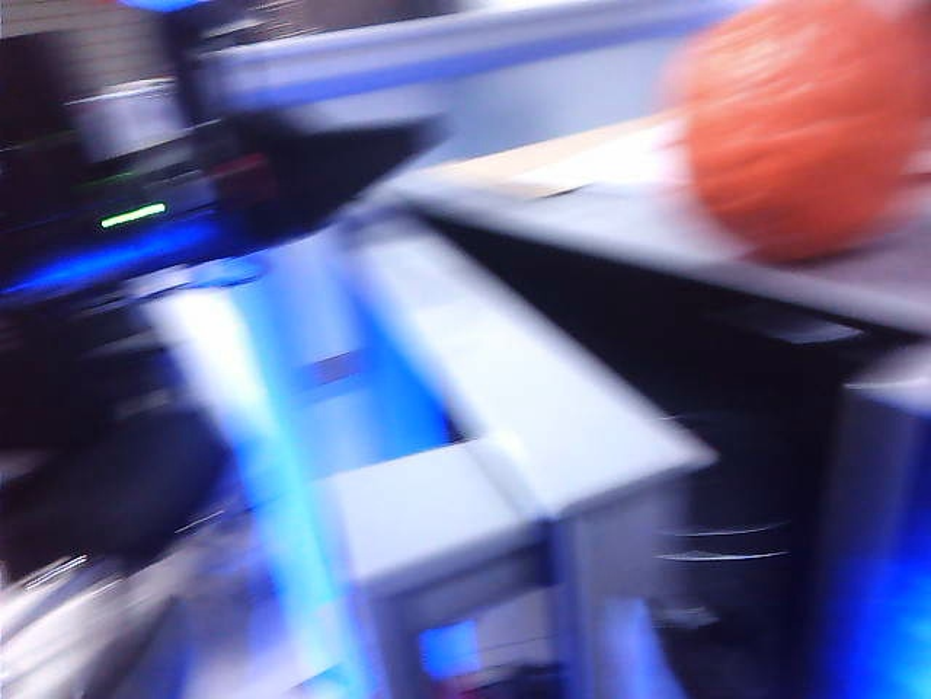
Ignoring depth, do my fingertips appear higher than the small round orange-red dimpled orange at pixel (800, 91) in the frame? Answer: no
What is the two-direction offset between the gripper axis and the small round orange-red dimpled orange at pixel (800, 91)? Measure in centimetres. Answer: right 8.7, then up 5.0
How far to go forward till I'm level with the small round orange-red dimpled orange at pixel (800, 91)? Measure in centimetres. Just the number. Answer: 11.3
